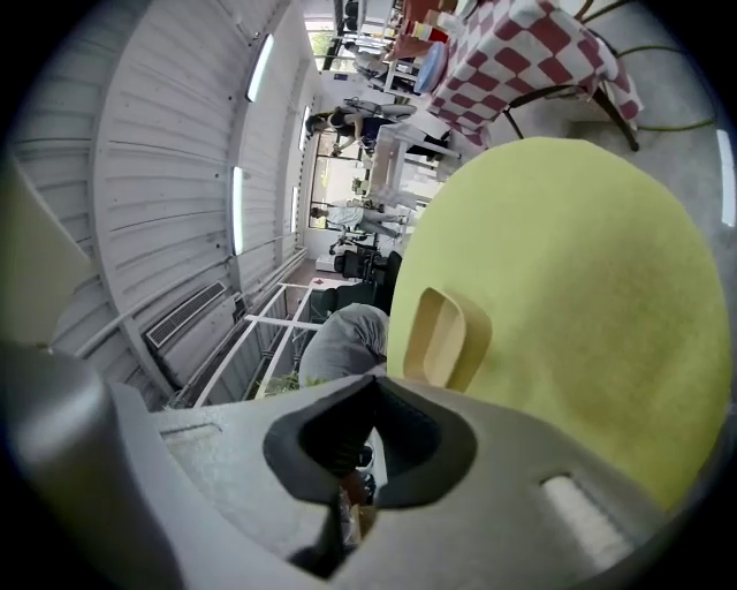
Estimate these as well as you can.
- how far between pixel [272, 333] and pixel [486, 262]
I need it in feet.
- 9.4 feet
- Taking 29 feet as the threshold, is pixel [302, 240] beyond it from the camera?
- no
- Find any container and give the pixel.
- [445, 337]
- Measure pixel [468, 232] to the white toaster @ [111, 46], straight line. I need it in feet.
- I'd need a view that shows the white toaster, and this one doesn't.
